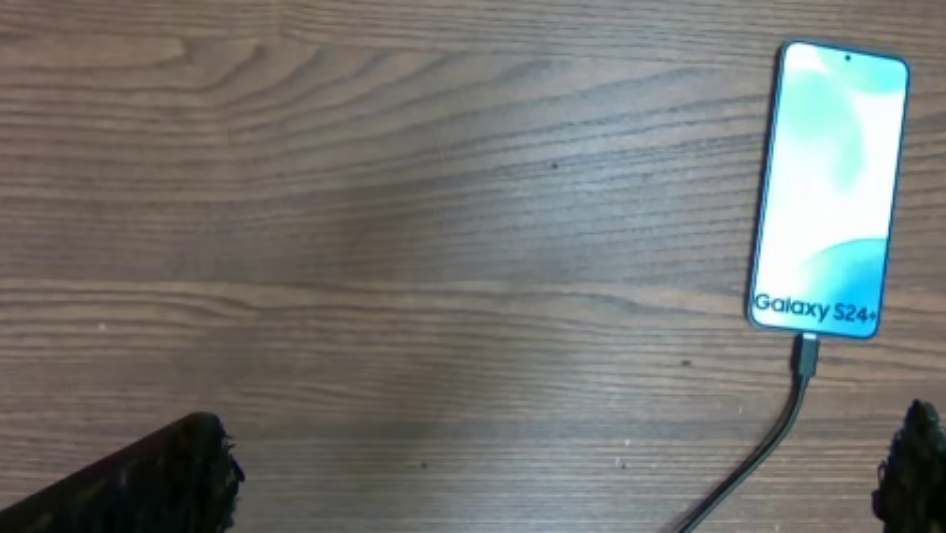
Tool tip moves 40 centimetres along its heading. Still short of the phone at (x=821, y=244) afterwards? no
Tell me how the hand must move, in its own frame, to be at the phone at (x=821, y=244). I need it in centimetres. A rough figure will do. right by 14 centimetres, then down by 11 centimetres, then forward by 26 centimetres
